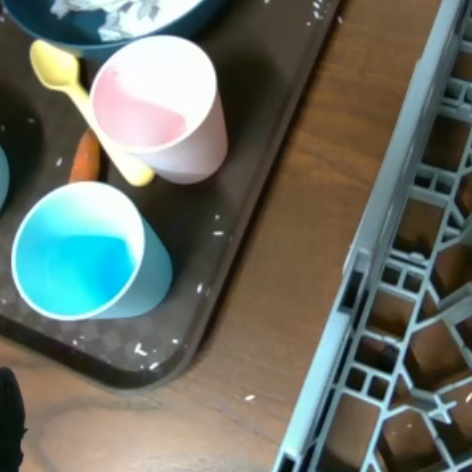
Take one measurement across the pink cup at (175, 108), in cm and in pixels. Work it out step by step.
Real size ≈ 7.6 cm
Edge pixels: (96, 123), (219, 101)
Size in the image = √((219 − 96)² + (123 − 101)²) = 125 px
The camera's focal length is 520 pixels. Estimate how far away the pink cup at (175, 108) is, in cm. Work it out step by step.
Depth = focal length × real size ÷ size in the image = 520 × 7.6 ÷ 125 = 31.6 cm
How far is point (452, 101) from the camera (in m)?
0.345
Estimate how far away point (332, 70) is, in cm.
38.6
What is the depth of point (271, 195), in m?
0.365
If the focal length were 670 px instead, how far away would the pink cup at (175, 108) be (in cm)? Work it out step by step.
Depth = focal length × real size ÷ size in the image = 670 × 7.6 ÷ 125 = 40.7 cm
